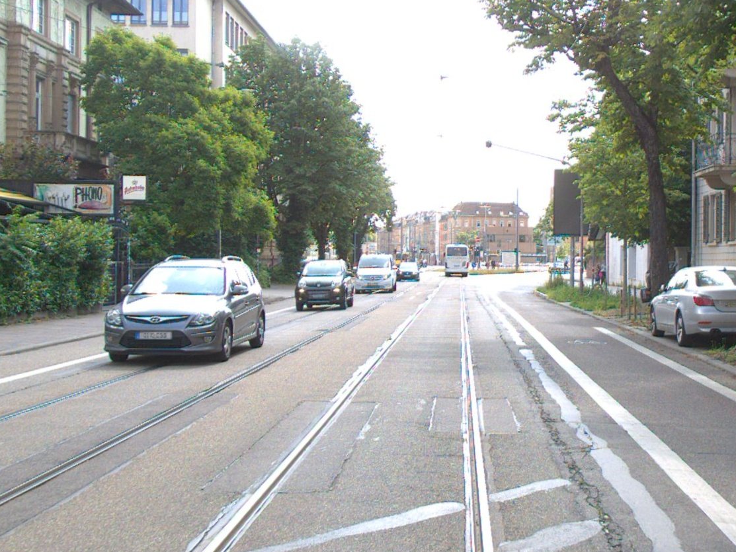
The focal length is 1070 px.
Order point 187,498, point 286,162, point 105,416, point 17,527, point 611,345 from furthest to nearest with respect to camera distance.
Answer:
point 286,162, point 611,345, point 105,416, point 187,498, point 17,527

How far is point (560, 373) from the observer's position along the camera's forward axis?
587 inches

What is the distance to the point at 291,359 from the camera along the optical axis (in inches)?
656

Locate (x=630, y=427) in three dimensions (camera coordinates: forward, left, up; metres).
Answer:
(9.92, -2.48, -1.37)

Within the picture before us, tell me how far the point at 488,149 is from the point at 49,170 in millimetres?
17715

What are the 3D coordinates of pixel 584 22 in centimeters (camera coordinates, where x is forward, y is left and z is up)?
(2271, -468, 523)

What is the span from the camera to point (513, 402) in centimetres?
1162

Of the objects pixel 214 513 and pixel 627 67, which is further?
pixel 627 67

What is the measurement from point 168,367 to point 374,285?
38.4 metres

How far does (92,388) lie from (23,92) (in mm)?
30758

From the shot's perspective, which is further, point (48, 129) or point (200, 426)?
point (48, 129)

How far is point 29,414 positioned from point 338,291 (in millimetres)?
24514

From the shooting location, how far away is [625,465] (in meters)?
7.87

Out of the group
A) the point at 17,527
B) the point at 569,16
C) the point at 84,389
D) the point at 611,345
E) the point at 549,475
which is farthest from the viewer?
the point at 569,16

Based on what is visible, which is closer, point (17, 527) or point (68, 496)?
point (17, 527)

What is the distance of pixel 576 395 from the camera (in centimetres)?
1237

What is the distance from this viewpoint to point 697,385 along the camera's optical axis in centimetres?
1353

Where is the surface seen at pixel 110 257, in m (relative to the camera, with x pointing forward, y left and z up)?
(32.14, 7.47, 0.52)

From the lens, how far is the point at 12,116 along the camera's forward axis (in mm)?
41148

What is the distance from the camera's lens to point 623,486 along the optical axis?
7.19m

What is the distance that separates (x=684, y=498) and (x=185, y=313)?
10.8 metres

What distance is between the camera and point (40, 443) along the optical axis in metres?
9.14

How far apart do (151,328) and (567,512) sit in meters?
10.6
